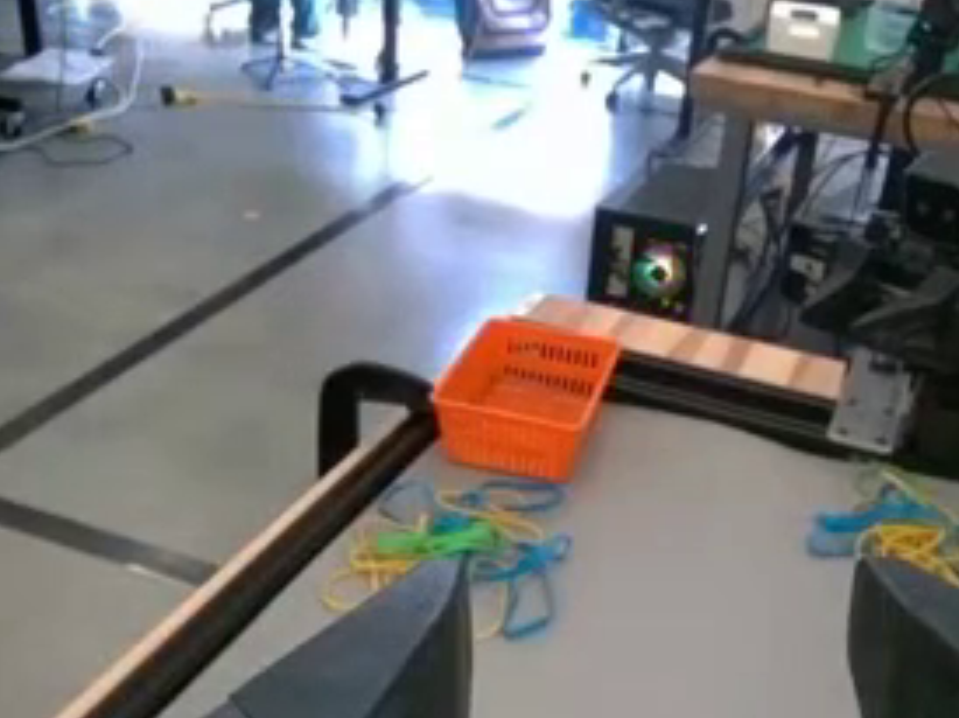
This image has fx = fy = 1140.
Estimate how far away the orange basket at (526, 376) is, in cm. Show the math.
True size ≈ 12.2 cm
Edges: (441, 381), (591, 414)
Apparent size = √((591 − 441)² + (414 − 381)²) = 154 px
Depth = focal length × true size ÷ apparent size = 1140 × 12.2 ÷ 154 = 90.3 cm
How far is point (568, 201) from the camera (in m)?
3.693
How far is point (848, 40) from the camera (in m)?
1.903
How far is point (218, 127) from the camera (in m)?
4.056
